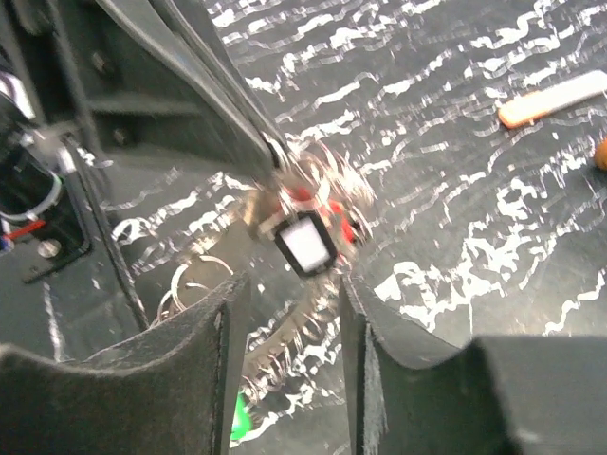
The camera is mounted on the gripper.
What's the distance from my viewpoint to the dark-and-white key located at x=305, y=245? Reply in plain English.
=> Approximately 16.4 cm.
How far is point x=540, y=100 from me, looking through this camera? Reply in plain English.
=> 40.0 cm, roughly.
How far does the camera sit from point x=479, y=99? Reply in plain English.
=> Maybe 43.4 cm.
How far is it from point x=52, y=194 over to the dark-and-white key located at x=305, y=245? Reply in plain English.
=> I get 38.0 cm.
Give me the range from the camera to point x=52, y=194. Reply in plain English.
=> It's 43.4 cm away.
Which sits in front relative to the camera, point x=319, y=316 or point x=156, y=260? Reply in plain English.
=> It's point x=319, y=316.
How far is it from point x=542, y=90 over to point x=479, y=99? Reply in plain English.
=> About 6.6 cm, straight-line.
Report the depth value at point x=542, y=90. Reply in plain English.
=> Roughly 42.7 cm from the viewpoint.
